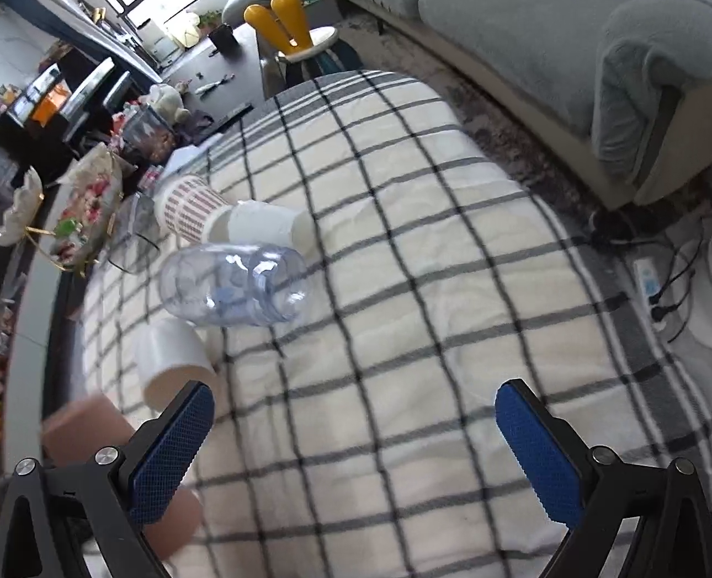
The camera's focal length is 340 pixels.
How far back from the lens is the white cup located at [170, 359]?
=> 227 millimeters
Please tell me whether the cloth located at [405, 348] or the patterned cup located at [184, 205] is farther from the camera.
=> the patterned cup
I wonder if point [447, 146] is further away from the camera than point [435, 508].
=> yep
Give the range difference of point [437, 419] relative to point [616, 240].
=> -410 millimeters
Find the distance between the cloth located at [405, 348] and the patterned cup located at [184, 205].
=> 250 millimeters
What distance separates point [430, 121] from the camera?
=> 308 millimeters
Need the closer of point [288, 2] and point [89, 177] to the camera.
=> point [89, 177]
